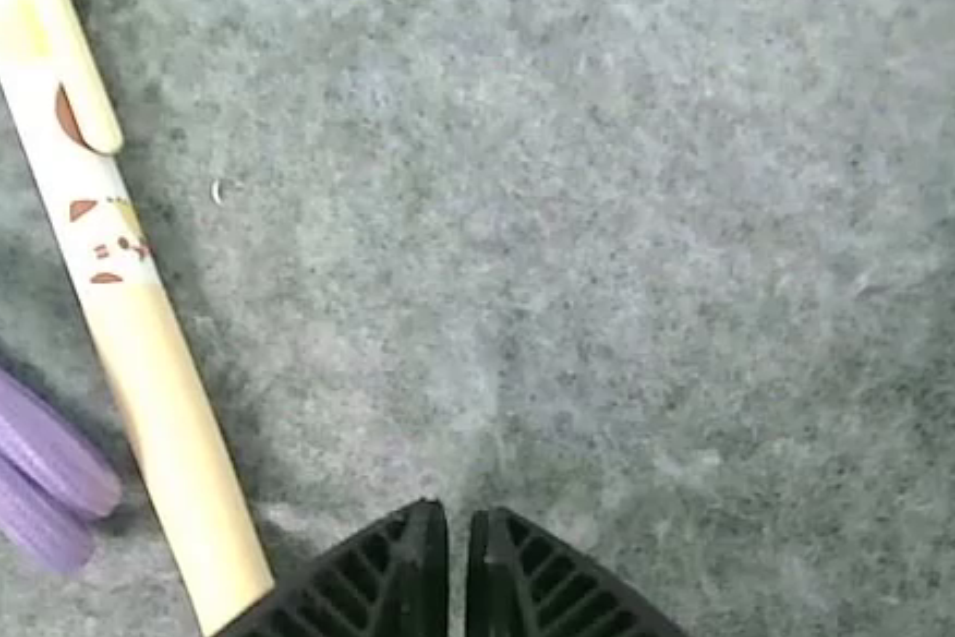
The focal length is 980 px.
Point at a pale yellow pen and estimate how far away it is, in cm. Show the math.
Pixel: (66, 125)
Opposite edges: (65, 256), (138, 229)
Apparent size = sqrt((138 - 65)^2 + (256 - 229)^2) = 78 px
Physical size ≈ 1.0 cm
Distance from the camera = focal length * physical size / apparent size = 980 * 1.0 / 78 = 12.6 cm
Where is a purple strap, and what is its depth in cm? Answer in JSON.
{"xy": [33, 474], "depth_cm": 12.6}
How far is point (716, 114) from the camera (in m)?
0.144
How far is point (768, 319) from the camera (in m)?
0.141
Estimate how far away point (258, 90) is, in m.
0.146
